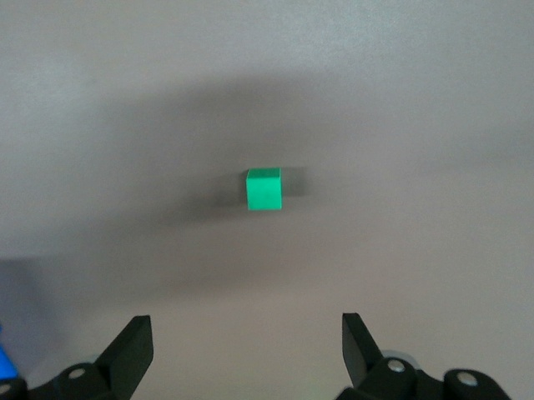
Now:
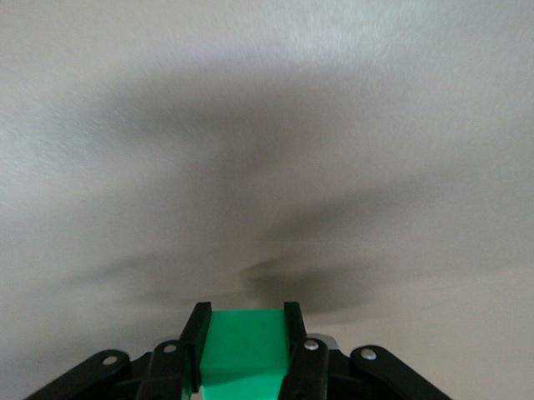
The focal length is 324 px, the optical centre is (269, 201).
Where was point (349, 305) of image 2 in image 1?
[306, 177]
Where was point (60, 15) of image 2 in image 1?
[196, 13]
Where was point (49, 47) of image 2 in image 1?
[187, 26]
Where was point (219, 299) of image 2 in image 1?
[241, 166]
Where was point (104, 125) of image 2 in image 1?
[203, 66]
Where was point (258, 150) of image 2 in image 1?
[273, 89]
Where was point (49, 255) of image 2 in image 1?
[158, 130]
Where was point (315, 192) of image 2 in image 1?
[297, 113]
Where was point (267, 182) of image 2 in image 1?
[275, 105]
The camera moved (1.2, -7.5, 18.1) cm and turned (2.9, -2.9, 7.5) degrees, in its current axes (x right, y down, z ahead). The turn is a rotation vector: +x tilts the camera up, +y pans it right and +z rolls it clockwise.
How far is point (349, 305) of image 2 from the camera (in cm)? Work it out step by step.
In image 1: (306, 177)
Lens distortion: small
Without the rotation = (306, 177) rotated by (-2.9, 2.9, -7.5) degrees = (320, 188)
Shift in y = 188 - 305 = -117 px
Pixels from centre = 188 - 201 = -13 px
Depth = (focal length * move down - pixels from centre * move ahead) / shift = (324 * (-7.5) - (-13) * 18.1) / (-117) = (-2430 - (-235.3)) / (-117) = -2194.7 / (-117) = 18.8 cm
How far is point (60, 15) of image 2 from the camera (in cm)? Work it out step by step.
In image 1: (196, 13)
Lens distortion: small
Without the rotation = (196, 13) rotated by (-2.9, 2.9, -7.5) degrees = (193, 46)
Shift in x = 193 - 60 = 133 px
Pixels from centre = 193 - 269 = -76 px
Depth = (focal length * move right - pixels from centre * move ahead) / shift = (324 * 1.2 - (-76) * 18.1) / 133 = (388.8 - (-1375.6)) / 133 = 1764.4 / 133 = 13.3 cm
